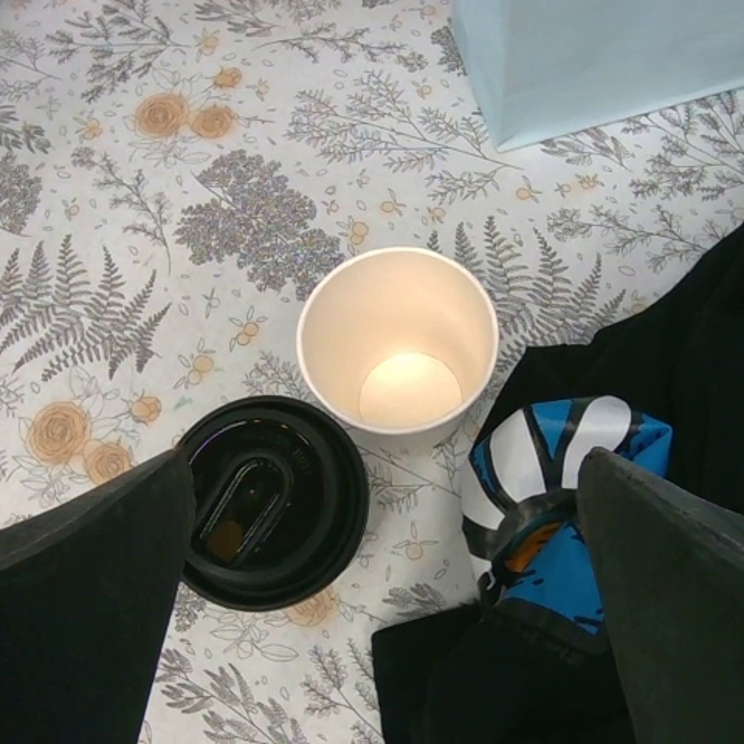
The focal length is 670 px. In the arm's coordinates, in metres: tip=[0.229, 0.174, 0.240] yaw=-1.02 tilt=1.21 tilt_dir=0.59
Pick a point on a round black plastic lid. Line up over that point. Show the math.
Round black plastic lid: pixel (268, 450)
Going straight down, the gripper lands at: (434, 552)
Offset right in the picture ≈ -0.061 m
Offset up in the picture ≈ 0.031 m
Picture right, in the arm's axes = (cos(yaw), sin(yaw)) = (cos(-1.02), sin(-1.02)) = (0.523, -0.852)
Picture up, in the arm's axes = (-sin(yaw), cos(yaw)) = (0.852, 0.523)
Move = offset right × picture right + offset up × picture up = -0.061 × (0.523, -0.852) + 0.031 × (0.852, 0.523) = (-0.005, 0.068) m
Goal = tip + move = (0.229, 0.174) + (-0.005, 0.068) = (0.224, 0.242) m
Distance to move = √((-0.005)² + 0.068²) = 0.068 m
Lined up already (within 0.02 m)? 0.068 ≥ 0.02, so no
